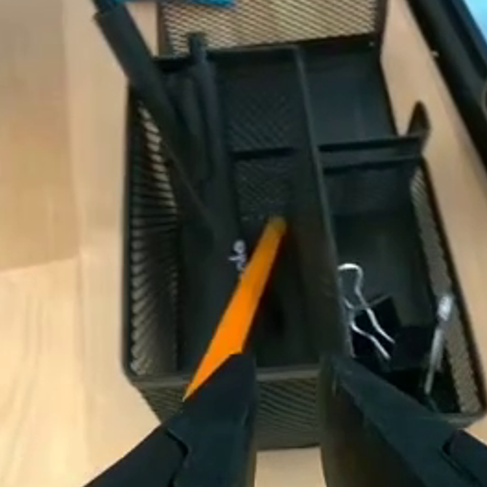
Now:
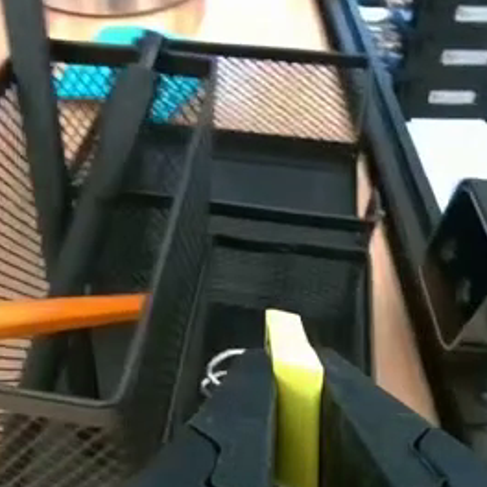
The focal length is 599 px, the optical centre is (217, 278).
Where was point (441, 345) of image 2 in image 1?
out of view
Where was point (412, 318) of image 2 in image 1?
[477, 143]
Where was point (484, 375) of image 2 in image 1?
out of view
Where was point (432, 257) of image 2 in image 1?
out of view
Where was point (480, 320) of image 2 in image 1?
out of view
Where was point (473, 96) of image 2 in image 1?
out of view
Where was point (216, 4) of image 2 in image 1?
out of view
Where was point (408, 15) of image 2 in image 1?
out of view
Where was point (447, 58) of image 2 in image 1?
out of view
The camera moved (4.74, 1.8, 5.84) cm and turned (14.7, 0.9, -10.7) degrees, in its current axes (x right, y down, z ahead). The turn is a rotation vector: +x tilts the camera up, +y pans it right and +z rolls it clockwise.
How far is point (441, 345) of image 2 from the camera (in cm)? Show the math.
Match in image 1: out of view, so can't triangulate
Estimated depth ≈ 20.5 cm
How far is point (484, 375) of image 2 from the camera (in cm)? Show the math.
Match in image 1: out of view, so can't triangulate
Estimated depth ≈ 19.4 cm
